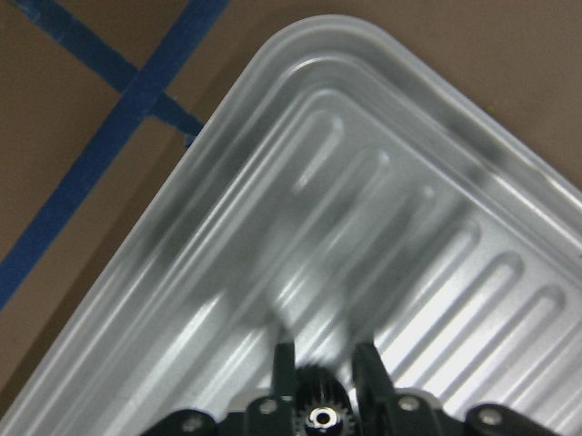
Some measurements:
1. Is the gap between the camera and the point at (140, 320) smaller than 4 inches?
no
2. The point at (158, 289) is how far from the camera?
5.9 inches
3. How far away does the point at (317, 215) sit from the point where this was shot?
5.7 inches
4. i need the depth for the point at (112, 215)
5.8 inches
5. Along the viewing direction, how far away is the point at (524, 41)?
5.4 inches
